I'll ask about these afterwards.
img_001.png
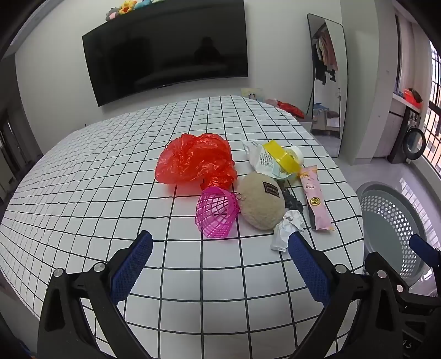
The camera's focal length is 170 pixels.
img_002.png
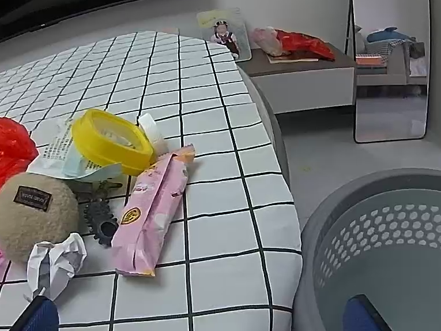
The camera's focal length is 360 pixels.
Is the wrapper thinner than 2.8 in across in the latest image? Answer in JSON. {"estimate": true}
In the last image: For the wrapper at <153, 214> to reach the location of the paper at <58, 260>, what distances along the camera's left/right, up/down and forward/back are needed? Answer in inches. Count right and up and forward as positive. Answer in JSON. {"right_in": -2.1, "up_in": -1.1, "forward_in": -1.4}
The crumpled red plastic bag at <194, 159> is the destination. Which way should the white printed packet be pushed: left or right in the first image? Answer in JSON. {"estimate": "left"}
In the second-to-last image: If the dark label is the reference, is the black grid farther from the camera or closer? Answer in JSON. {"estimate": "farther"}
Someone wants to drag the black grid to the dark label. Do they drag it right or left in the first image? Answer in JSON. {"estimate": "right"}
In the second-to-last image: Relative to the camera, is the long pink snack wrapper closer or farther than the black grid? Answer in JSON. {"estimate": "closer"}
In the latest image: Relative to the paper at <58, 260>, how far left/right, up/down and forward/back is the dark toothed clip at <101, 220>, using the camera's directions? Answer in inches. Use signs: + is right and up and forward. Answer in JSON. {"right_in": 0.6, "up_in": 0.9, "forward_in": 1.7}
